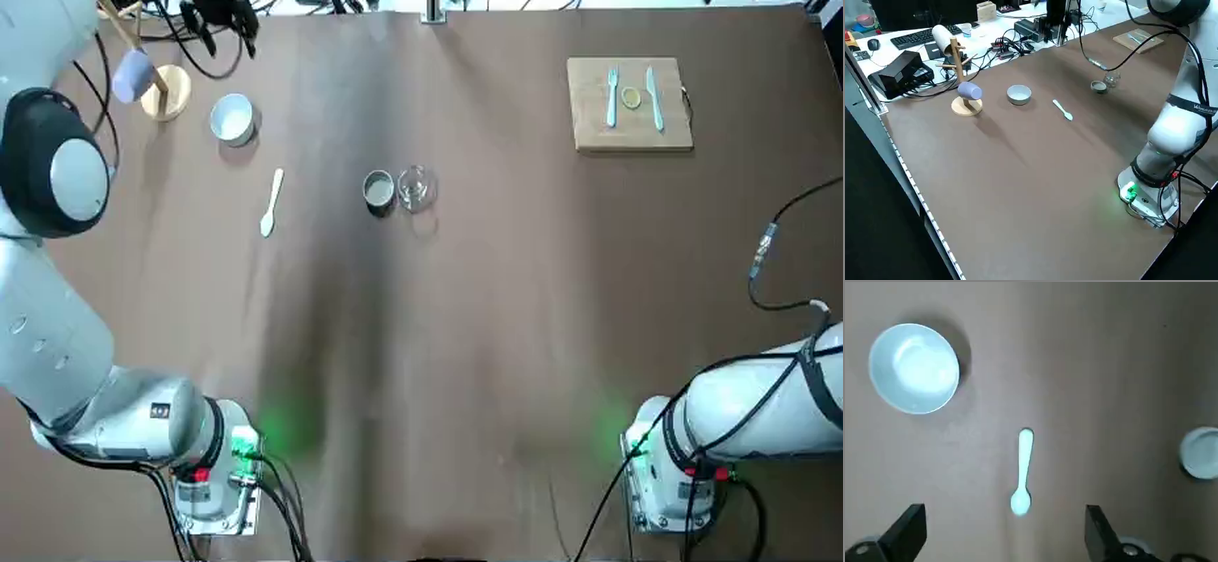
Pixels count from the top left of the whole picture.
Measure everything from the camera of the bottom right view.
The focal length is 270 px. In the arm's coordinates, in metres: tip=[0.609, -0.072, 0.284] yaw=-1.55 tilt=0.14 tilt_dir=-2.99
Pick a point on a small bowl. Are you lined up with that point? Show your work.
Small bowl: pixel (914, 368)
Going straight down, the gripper lands at: (1016, 407)
Gap right in the picture: about -0.149 m
Gap up in the picture: about 0.061 m
Picture right, in the arm's axes = (cos(yaw), sin(yaw)) = (cos(-1.55), sin(-1.55)) = (0.021, -1.000)
Picture up, in the arm's axes = (-sin(yaw), cos(yaw)) = (1.000, 0.021)
Move = gap right * picture right + gap up * picture up = -0.149 * (0.021, -1.000) + 0.061 * (1.000, 0.021) = (0.058, 0.150) m
New position = tip + move = (0.609, -0.072) + (0.058, 0.150) = (0.667, 0.078) m
Length of the move = sqrt(0.058^2 + 0.150^2) = 0.161 m
Lined up (within 0.02 m)? 0.161 >= 0.02, so no
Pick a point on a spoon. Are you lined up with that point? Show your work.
Spoon: pixel (1021, 472)
Going straight down, the gripper lands at: (1016, 407)
Gap right in the picture: about 0.009 m
Gap up in the picture: about -0.110 m
Picture right, in the arm's axes = (cos(yaw), sin(yaw)) = (cos(-1.55), sin(-1.55)) = (0.021, -1.000)
Picture up, in the arm's axes = (-sin(yaw), cos(yaw)) = (1.000, 0.021)
Move = gap right * picture right + gap up * picture up = 0.009 * (0.021, -1.000) + (-0.110) * (1.000, 0.021) = (-0.110, -0.011) m
New position = tip + move = (0.609, -0.072) + (-0.110, -0.011) = (0.499, -0.083) m
Length of the move = sqrt((-0.110)^2 + (-0.011)^2) = 0.111 m
Lined up (within 0.02 m)? 0.111 >= 0.02, so no
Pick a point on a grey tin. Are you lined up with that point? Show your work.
Grey tin: pixel (1209, 453)
Going straight down, the gripper lands at: (1016, 407)
Gap right in the picture: about 0.311 m
Gap up in the picture: about -0.077 m
Picture right, in the arm's axes = (cos(yaw), sin(yaw)) = (cos(-1.55), sin(-1.55)) = (0.021, -1.000)
Picture up, in the arm's axes = (-sin(yaw), cos(yaw)) = (1.000, 0.021)
Move = gap right * picture right + gap up * picture up = 0.311 * (0.021, -1.000) + (-0.077) * (1.000, 0.021) = (-0.070, -0.313) m
New position = tip + move = (0.609, -0.072) + (-0.070, -0.313) = (0.539, -0.385) m
Length of the move = sqrt((-0.070)^2 + (-0.313)^2) = 0.321 m
Lined up (within 0.02 m)? 0.321 >= 0.02, so no
